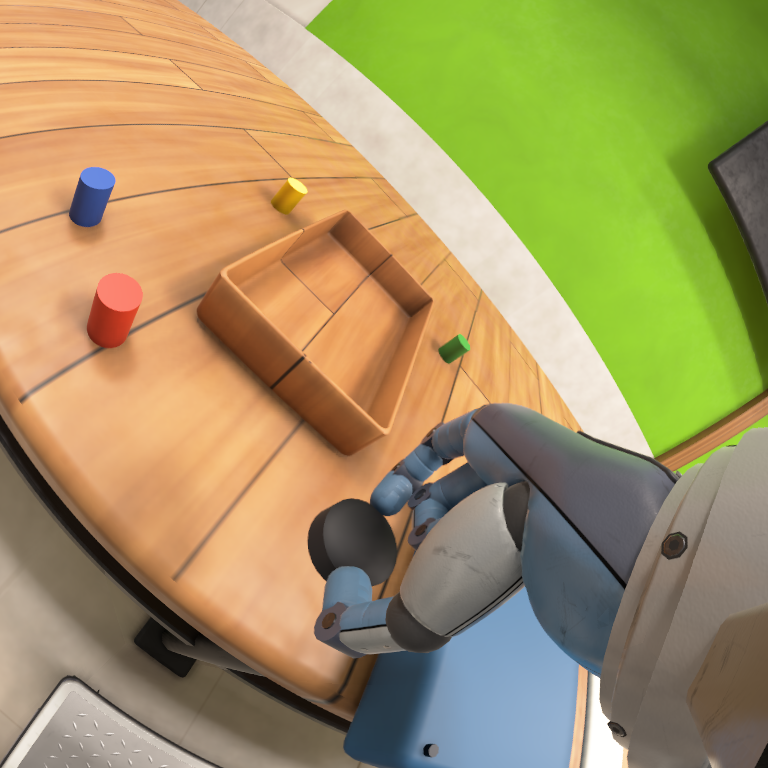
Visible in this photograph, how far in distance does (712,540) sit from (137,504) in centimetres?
21.2

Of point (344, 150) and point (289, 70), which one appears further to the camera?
point (289, 70)

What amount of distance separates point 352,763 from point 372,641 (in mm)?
1168

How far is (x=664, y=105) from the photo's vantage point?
42.28 inches

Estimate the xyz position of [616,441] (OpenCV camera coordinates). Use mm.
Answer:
(1370, 339, 1957)

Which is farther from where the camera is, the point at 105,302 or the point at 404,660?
the point at 404,660

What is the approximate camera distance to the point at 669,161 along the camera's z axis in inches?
47.27

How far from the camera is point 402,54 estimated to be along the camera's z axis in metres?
1.339

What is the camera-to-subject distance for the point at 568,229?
1539 mm

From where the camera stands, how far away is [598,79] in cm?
113.5

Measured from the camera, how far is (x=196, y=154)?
0.340m

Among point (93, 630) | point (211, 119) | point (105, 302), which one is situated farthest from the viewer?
point (93, 630)

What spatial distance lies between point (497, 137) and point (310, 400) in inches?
67.85

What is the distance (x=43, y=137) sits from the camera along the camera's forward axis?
0.189 m

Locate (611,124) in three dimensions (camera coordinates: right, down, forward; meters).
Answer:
(1.018, -1.161, 1.225)

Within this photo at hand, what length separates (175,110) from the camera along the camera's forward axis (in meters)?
0.352

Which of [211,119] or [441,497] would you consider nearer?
[441,497]

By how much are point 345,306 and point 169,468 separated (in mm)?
255

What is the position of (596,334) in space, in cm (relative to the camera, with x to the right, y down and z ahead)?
(107.6, -25.1, 172.7)

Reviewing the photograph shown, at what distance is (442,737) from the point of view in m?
0.140

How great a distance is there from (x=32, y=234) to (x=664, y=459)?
2.607 m

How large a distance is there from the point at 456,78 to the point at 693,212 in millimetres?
1276

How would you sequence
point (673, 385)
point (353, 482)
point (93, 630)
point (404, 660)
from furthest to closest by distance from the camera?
point (673, 385)
point (93, 630)
point (353, 482)
point (404, 660)
